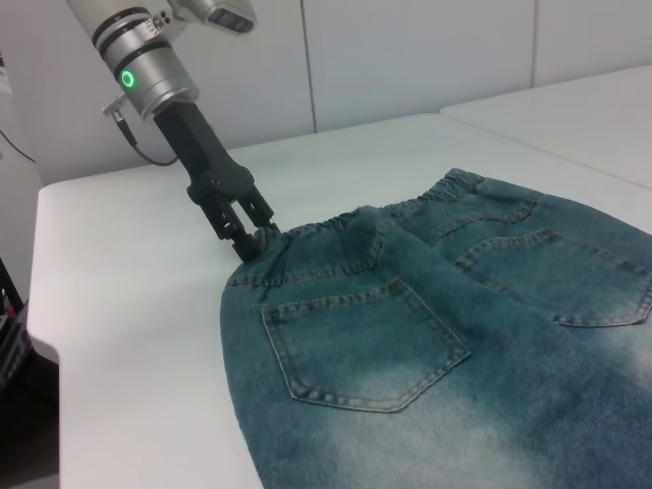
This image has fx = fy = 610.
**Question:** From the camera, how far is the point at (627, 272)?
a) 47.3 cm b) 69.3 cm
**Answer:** a

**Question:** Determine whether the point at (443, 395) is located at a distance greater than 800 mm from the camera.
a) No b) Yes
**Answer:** a

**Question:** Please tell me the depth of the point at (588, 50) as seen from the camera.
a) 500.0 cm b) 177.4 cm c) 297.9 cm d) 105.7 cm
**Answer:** d

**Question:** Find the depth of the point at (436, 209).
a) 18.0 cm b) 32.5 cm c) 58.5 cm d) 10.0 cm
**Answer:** c

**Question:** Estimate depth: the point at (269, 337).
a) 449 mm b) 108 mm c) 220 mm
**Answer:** a

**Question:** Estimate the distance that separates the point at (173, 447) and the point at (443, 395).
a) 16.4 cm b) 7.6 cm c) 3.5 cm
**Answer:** a

